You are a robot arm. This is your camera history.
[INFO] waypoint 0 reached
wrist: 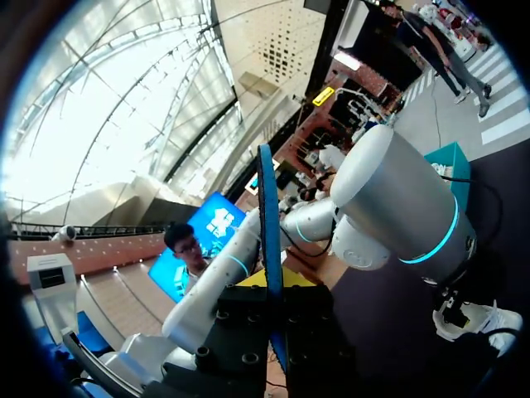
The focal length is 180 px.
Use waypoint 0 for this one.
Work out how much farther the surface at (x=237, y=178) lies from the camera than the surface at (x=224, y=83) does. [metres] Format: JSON {"result_m": 2.37}
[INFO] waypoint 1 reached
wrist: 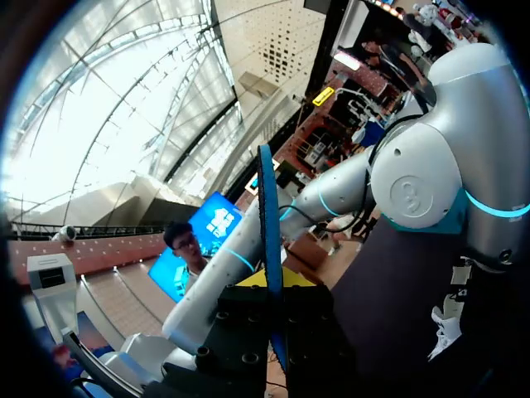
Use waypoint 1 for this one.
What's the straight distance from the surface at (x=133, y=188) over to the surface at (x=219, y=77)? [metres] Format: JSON {"result_m": 4.43}
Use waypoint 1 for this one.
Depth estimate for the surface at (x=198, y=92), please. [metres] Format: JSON {"result_m": 4.23}
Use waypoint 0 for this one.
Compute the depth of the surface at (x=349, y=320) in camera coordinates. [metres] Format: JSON {"result_m": 0.55}
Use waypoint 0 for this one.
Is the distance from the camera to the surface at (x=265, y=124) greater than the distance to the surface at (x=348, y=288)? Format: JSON {"result": true}
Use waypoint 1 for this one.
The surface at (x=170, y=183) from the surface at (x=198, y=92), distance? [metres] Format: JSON {"result_m": 3.20}
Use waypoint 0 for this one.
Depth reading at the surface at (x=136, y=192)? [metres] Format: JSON {"result_m": 4.00}
